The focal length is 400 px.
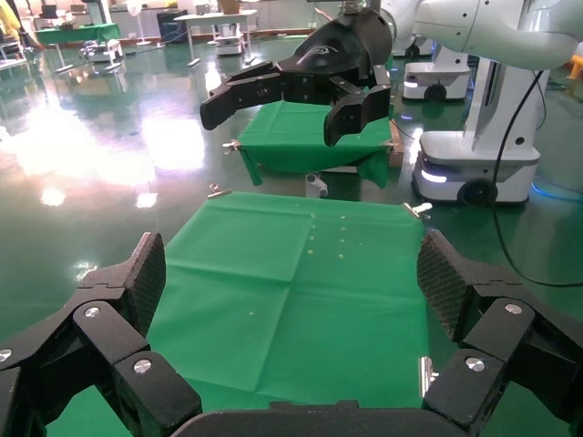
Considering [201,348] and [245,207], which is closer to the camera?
[201,348]

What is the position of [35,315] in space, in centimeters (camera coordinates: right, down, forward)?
(-101.5, 38.4, 149.0)

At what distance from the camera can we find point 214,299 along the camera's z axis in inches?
30.90

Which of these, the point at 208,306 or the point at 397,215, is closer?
the point at 208,306

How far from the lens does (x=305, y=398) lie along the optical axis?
61.5cm

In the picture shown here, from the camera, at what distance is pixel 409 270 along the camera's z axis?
2.932 feet

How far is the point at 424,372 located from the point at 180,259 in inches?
21.43

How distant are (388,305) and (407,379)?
0.555ft

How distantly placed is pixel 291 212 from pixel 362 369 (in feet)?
1.666

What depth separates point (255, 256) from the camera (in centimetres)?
91.3

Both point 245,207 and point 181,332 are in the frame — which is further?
point 245,207

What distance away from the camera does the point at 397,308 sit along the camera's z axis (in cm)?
79.2

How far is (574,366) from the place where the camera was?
9.8 centimetres

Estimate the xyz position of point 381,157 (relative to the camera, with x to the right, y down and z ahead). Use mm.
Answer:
(357, -247, 1623)

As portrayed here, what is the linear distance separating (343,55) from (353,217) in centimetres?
76.4

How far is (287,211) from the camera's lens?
1086 mm

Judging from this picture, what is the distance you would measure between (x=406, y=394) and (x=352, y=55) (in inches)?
20.58

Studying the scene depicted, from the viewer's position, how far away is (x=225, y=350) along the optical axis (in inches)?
26.98

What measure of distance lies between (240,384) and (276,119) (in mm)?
1329

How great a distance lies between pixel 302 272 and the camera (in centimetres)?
87.2

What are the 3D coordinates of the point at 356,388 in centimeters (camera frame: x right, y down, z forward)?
(10.3, 27.1, 63.5)
